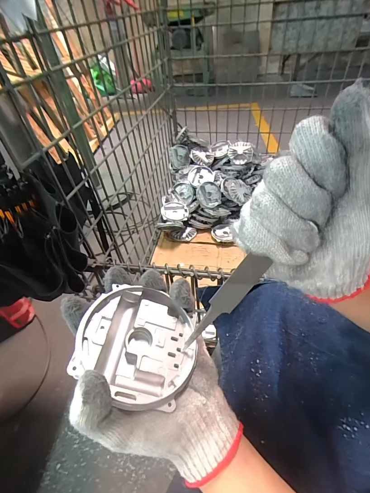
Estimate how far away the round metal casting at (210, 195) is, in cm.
107.7
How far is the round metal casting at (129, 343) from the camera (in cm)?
24.9
